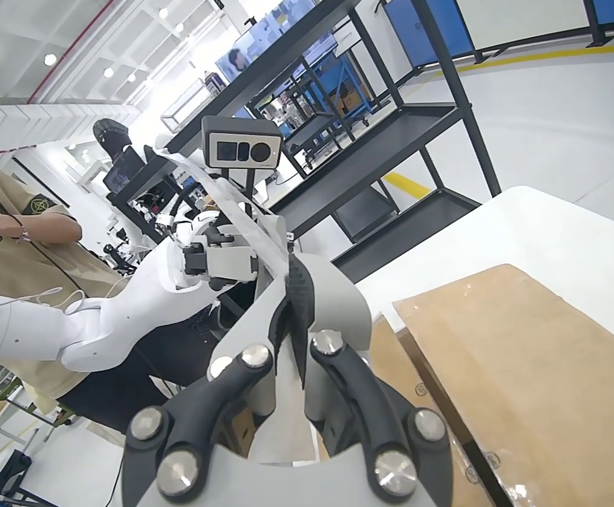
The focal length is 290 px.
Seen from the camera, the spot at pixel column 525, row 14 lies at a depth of 233.0 centimetres.
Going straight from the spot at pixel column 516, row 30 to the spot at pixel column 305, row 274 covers 358.2 centimetres.
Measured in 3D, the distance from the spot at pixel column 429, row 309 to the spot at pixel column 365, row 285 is 38.4 centimetres.
